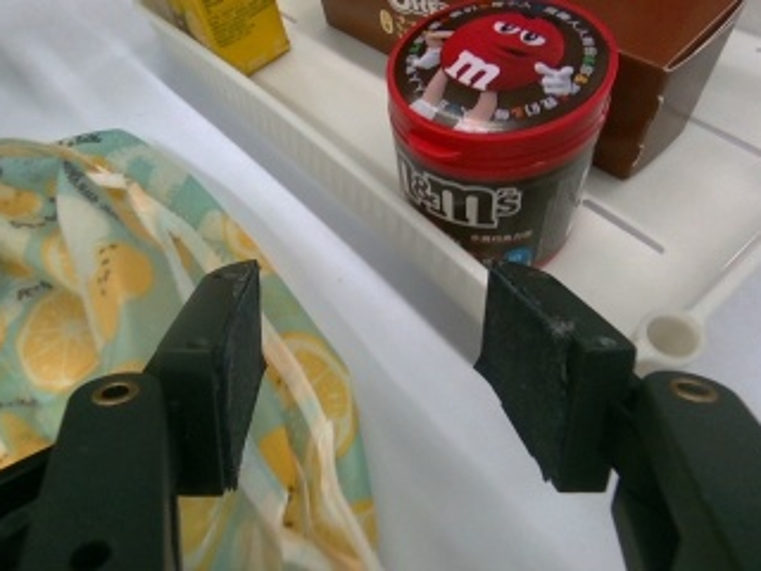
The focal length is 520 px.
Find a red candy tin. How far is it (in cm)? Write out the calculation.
Position in the image: (502, 65)
Endpoints: (390, 100), (591, 147)
Size in pixels = sqrt((591 - 390)**2 + (147 - 100)**2) = 206 px
Physical size ~ 5.8 cm
Depth = focal length * physical size / size in pixels = 520 * 5.8 / 206 = 14.6 cm
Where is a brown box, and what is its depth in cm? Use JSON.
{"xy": [671, 32], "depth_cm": 16.8}
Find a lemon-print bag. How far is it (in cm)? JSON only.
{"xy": [32, 251], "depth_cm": 16.8}
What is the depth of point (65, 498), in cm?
5.2
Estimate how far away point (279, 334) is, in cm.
17.2
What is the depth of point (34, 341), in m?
0.219
